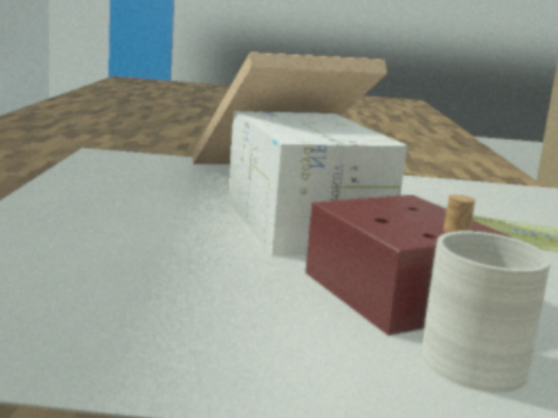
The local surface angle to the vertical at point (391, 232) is 90 deg.
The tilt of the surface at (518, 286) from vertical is 0 deg.
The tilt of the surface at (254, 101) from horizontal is 32 deg.
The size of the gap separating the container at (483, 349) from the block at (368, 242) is 9 millimetres.
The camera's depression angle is 17 deg.
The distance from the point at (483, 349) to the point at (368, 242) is 70 millimetres.
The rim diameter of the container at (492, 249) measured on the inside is 39 millimetres.
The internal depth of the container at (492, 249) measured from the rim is 45 millimetres.
